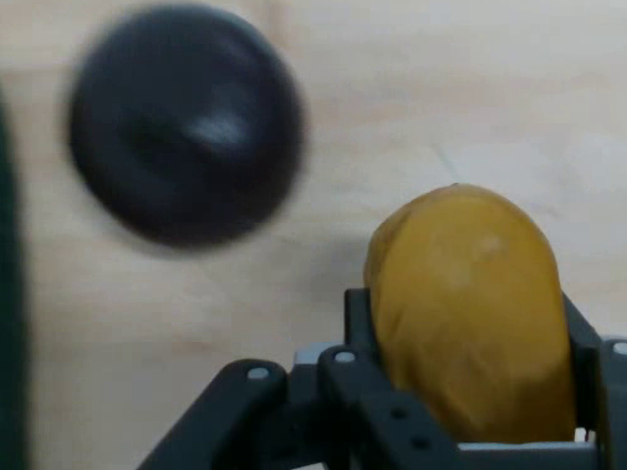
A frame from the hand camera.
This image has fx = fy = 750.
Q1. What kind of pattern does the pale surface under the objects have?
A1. Light wood grain

Q2. Which of pixel (519, 369) and pixel (131, 282) is the camera farther from?
A2. Pixel (131, 282) sits farther back.

Q3. What's the camera depth reading for the point at (184, 124), in m?
A3. It's 0.22 m away.

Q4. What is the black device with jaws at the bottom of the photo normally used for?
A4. It is used for gripping and picking up objects.

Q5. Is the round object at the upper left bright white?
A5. No, it's very dark, almost black.

